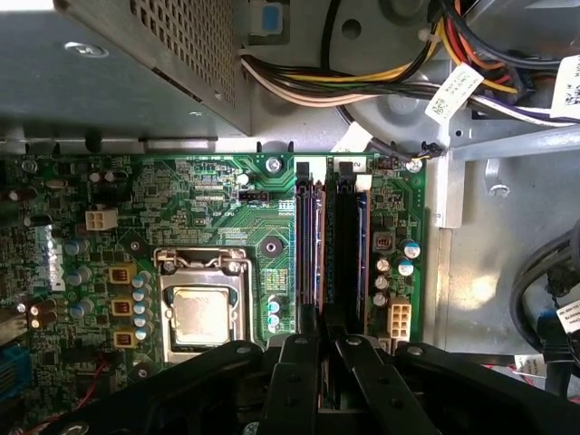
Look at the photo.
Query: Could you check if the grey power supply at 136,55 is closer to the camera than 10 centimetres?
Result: Yes
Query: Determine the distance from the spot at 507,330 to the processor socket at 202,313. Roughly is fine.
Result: 18 centimetres
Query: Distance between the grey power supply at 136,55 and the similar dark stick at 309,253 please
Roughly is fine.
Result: 12 centimetres
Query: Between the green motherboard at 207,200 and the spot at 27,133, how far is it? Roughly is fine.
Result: 9 centimetres
